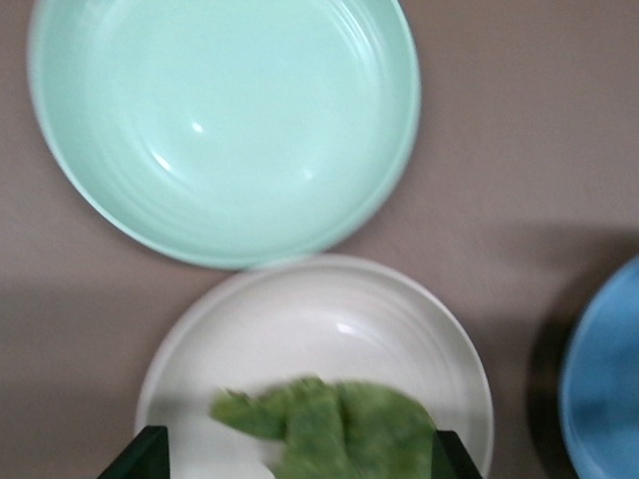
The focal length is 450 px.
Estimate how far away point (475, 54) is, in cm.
27.4
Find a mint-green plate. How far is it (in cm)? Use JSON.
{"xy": [237, 132], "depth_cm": 25.0}
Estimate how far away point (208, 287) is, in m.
0.258
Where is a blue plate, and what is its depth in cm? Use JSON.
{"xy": [628, 395], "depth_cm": 28.5}
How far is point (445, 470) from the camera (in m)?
0.131
